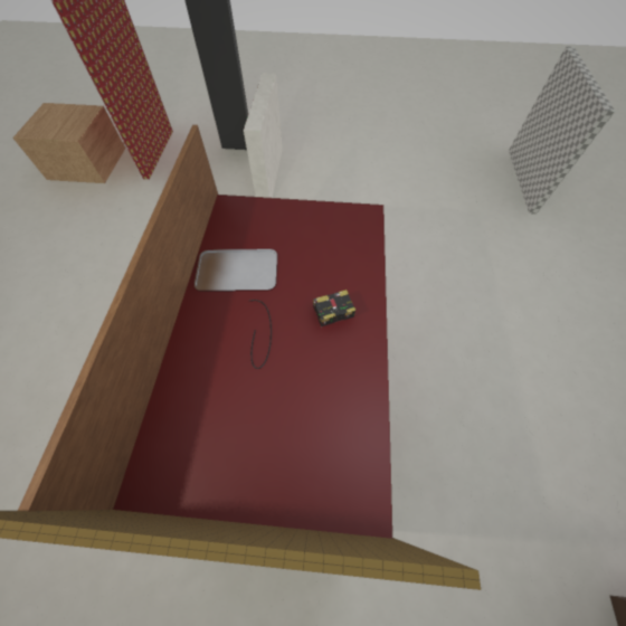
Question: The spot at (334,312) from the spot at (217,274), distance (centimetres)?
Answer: 47.0

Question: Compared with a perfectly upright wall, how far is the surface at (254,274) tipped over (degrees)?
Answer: 90

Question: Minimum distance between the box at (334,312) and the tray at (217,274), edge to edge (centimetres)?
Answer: 16.2

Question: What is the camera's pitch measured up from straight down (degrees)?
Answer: 30

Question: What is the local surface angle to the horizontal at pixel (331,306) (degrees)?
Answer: 0

